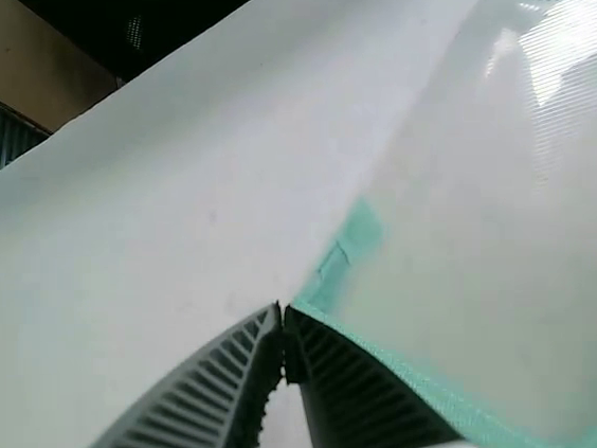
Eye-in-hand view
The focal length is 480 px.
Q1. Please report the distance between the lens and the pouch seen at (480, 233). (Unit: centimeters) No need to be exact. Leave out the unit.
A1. 20

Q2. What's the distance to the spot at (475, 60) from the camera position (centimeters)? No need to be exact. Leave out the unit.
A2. 25

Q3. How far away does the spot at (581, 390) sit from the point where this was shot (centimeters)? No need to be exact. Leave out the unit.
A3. 16

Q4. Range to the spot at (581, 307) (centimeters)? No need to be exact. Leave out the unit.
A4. 17

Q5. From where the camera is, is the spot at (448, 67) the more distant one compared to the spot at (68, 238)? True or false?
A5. false

